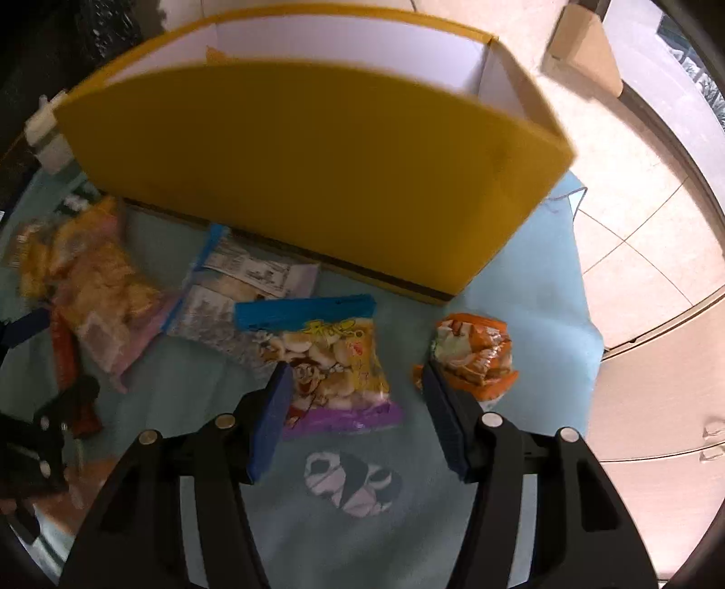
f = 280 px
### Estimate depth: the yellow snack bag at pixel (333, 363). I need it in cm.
12.4 cm

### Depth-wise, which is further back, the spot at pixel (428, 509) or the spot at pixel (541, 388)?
The spot at pixel (541, 388)

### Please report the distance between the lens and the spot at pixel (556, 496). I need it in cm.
4.5 cm

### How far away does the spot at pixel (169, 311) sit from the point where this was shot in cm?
13.4 cm

